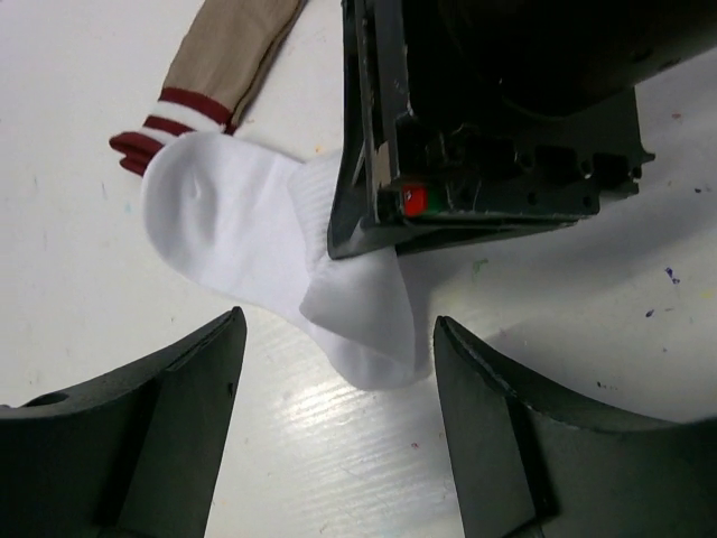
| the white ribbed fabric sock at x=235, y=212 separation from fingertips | 12.8 centimetres |
